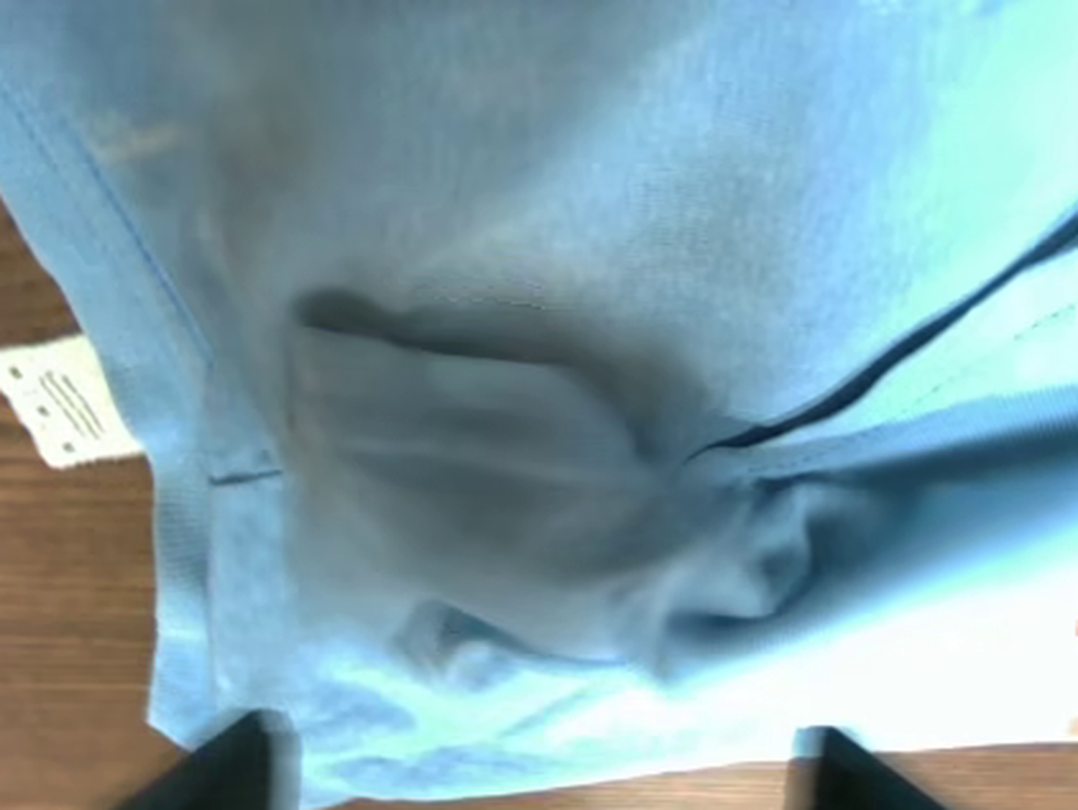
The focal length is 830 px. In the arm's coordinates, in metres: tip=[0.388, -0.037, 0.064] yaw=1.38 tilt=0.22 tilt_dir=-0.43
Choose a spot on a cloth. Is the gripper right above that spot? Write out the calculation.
Cloth: at (622, 307)
Where the gripper would land: (561, 441)
Gap right in the image ≈ 0.009 m
Gap up in the image ≈ 0.022 m
Image right, in the arm's axes = (cos(yaw), sin(yaw)) = (cos(1.38), sin(1.38)) = (0.190, 0.982)
Image up, in the arm's axes = (-sin(yaw), cos(yaw)) = (-0.982, 0.190)
Move = gap right × image right + gap up × image up = 0.009 × (0.190, 0.982) + 0.022 × (-0.982, 0.190) = (-0.020, 0.013) m
Target = tip + move = (0.388, -0.037) + (-0.020, 0.013) = (0.368, -0.024) m
Distance to move = √((-0.020)² + 0.013²) = 0.024 m
Lined up (within 0.02 m)? 0.024 ≥ 0.02, so no
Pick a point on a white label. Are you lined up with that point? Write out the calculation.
White label: at (60, 412)
Where the gripper would land: (561, 441)
Gap right in the image ≈ -0.095 m
Gap up in the image ≈ -0.005 m (as if seen from straight overhead; perspective puts the point's pixel above the landing spot)
Image right, in the arm's axes = (cos(yaw), sin(yaw)) = (cos(1.38), sin(1.38)) = (0.190, 0.982)
Image up, in the arm's axes = (-sin(yaw), cos(yaw)) = (-0.982, 0.190)
Move = gap right × image right + gap up × image up = -0.095 × (0.190, 0.982) + (-0.005) × (-0.982, 0.190) = (-0.013, -0.094) m
Target = tip + move = (0.388, -0.037) + (-0.013, -0.094) = (0.375, -0.131) m
Distance to move = √((-0.013)² + (-0.094)²) = 0.095 m
Lined up (within 0.02 m)? 0.095 ≥ 0.02, so no
